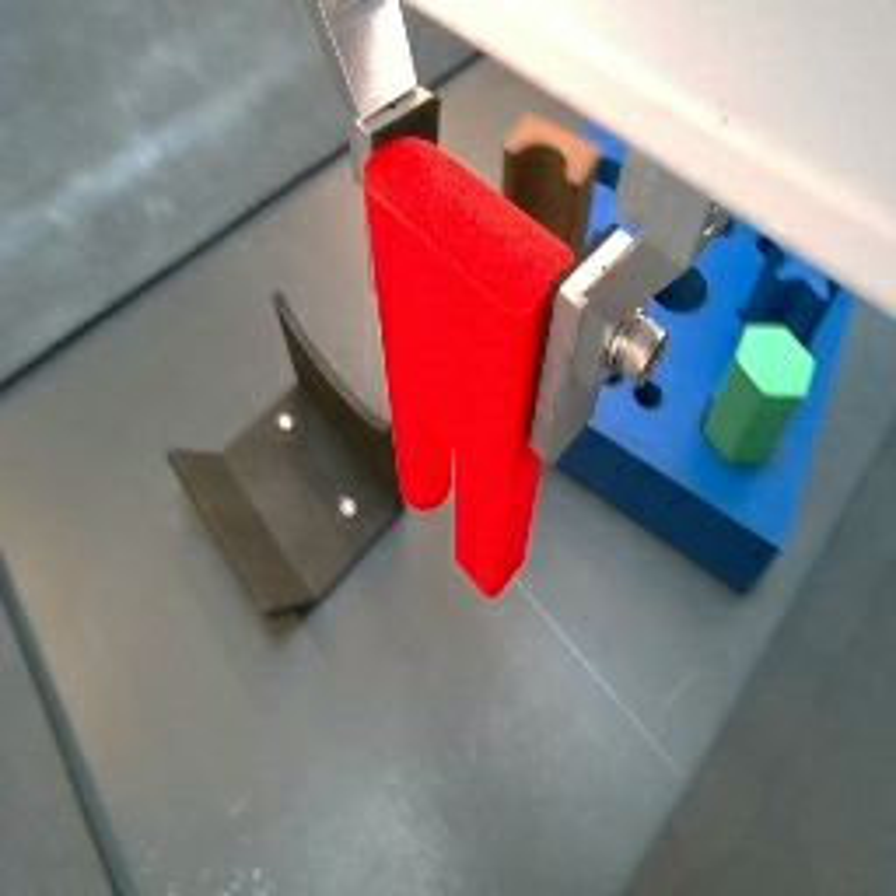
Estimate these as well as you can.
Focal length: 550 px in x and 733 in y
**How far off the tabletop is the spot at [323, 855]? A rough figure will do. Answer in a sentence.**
Relative to the tabletop, the height of the spot at [323, 855] is 0 inches.

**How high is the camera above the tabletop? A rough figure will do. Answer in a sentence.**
The lens's height over the tabletop is 13 inches.

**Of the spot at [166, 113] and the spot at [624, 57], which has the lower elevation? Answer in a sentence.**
Of the spot at [166, 113] and the spot at [624, 57], the spot at [166, 113] is lower.

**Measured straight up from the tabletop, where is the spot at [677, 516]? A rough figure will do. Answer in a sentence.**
Relative to the tabletop, the height of the spot at [677, 516] is 1 inch.

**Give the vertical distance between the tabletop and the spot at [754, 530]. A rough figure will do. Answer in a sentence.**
The spot at [754, 530] is 2 inches above the tabletop.

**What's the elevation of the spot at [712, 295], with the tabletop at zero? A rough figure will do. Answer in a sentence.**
Relative to the tabletop, the height of the spot at [712, 295] is 2 inches.

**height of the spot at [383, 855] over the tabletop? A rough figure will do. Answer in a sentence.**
Relative to the tabletop, the height of the spot at [383, 855] is 0 inches.

